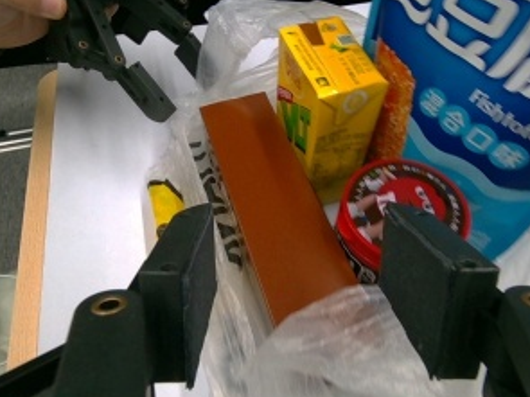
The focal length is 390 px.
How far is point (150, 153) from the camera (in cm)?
31.7
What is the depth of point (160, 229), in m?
0.244
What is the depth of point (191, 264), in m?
0.076
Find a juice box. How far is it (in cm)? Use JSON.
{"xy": [333, 85], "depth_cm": 20.1}
